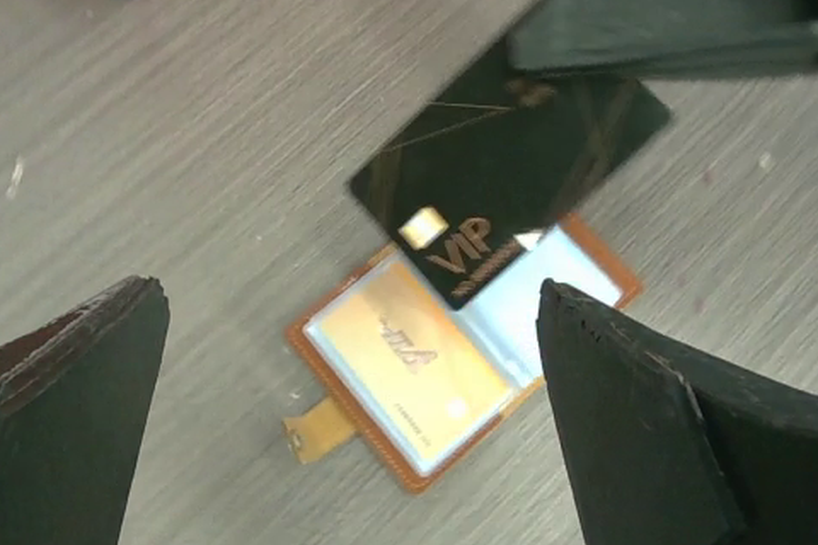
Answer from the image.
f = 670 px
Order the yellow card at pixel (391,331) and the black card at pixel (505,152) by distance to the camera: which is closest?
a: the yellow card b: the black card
b
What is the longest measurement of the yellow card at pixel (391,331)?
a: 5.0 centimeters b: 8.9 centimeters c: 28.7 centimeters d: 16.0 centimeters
b
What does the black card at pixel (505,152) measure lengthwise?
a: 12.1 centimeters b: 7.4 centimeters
b
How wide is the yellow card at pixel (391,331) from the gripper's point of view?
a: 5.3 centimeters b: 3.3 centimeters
a
